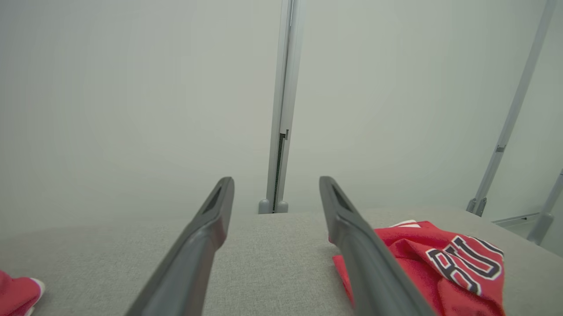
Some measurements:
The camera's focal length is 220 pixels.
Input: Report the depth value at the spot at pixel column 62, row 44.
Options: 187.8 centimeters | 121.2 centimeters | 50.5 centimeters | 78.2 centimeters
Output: 50.5 centimeters
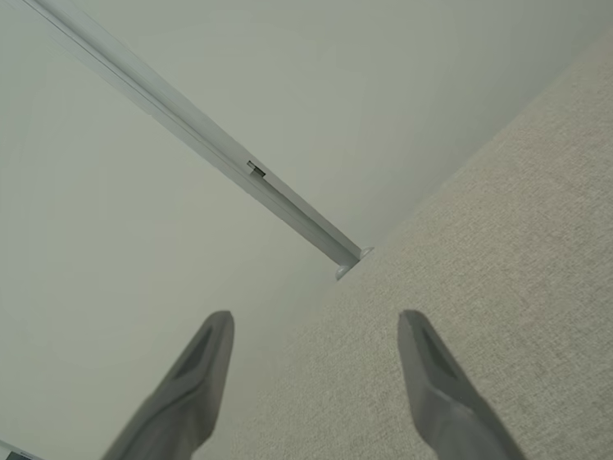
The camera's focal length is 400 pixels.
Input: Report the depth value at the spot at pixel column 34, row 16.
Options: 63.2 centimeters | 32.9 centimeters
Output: 63.2 centimeters
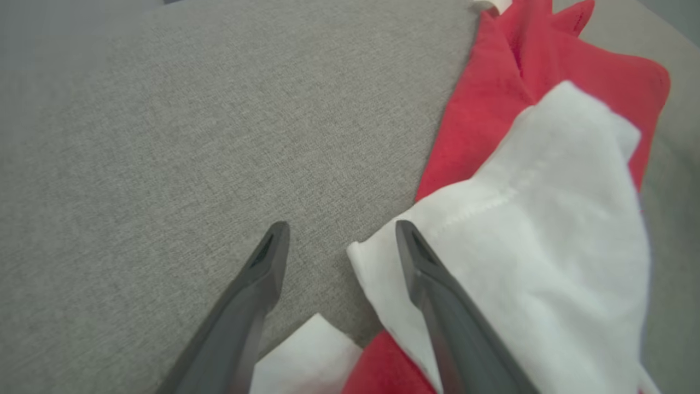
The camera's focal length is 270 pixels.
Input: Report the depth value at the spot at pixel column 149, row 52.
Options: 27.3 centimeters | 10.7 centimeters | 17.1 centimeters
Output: 17.1 centimeters
